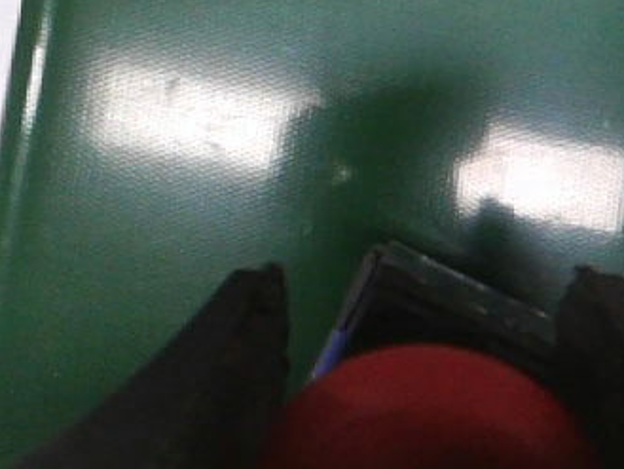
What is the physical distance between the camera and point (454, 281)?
0.15 metres

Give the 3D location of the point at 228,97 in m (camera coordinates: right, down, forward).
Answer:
(-0.016, -0.026, 0.180)

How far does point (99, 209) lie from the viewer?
18.4cm

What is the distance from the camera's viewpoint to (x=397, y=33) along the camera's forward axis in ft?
0.57

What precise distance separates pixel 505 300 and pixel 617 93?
50 millimetres

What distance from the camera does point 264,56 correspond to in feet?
0.58

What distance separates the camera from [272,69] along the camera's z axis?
0.584 feet

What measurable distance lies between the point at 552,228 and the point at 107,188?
3.36 inches

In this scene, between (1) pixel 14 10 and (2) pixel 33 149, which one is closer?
(2) pixel 33 149

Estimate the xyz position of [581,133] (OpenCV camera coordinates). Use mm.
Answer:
(51, -19, 173)

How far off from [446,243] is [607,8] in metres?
0.06

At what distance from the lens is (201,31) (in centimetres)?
17.9

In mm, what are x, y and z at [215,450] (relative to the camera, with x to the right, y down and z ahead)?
(-9, 21, 96)

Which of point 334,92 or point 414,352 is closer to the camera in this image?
point 414,352

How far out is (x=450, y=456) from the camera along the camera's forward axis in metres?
0.10

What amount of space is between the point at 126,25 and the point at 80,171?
0.03 metres

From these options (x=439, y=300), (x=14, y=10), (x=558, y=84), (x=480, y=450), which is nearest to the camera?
(x=480, y=450)

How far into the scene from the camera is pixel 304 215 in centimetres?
18.0

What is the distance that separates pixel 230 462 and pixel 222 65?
96 millimetres

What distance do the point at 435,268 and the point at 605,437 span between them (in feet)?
0.16

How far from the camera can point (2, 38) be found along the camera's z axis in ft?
0.83

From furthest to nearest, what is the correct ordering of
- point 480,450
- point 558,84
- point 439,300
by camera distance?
point 558,84 > point 439,300 > point 480,450

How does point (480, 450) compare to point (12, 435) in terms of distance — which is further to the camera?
point (12, 435)
